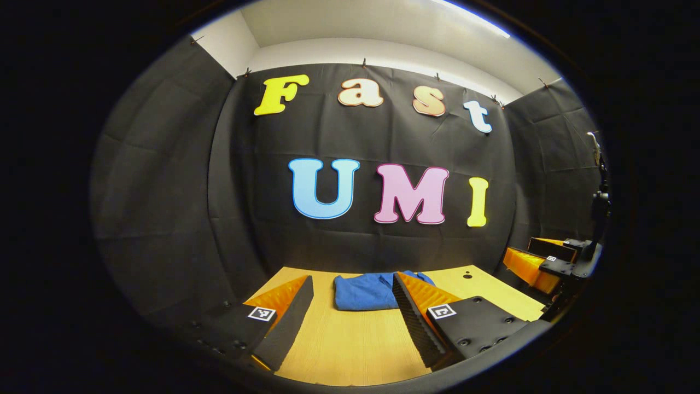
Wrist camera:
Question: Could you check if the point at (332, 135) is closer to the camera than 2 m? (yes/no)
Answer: Yes

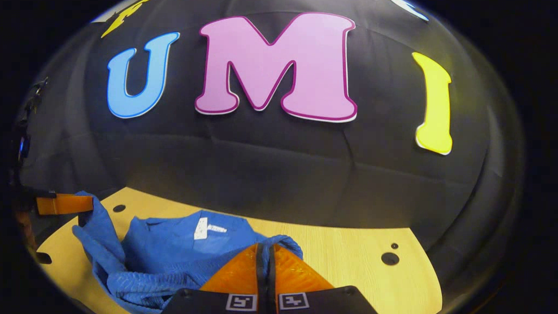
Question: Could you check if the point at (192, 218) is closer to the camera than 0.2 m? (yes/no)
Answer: No

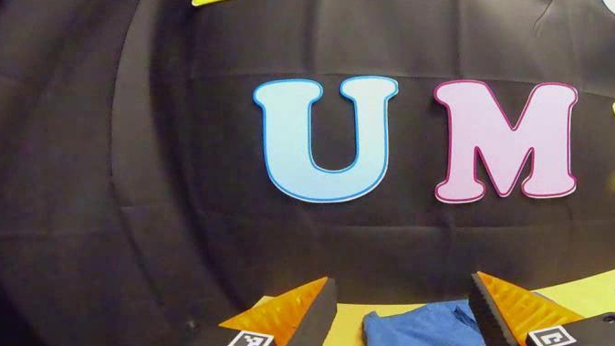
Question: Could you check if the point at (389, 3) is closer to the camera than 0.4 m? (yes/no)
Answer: No

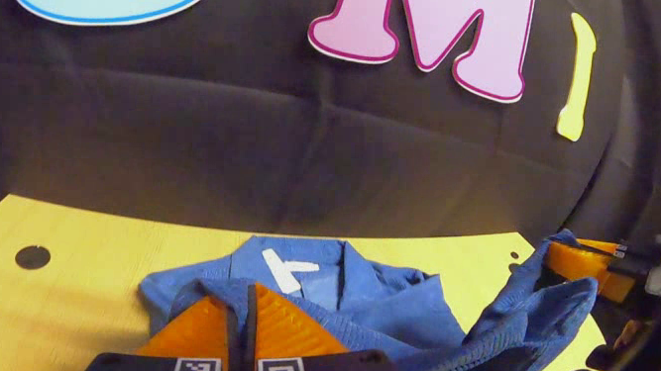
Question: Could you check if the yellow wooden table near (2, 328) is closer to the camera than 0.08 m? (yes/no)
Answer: No

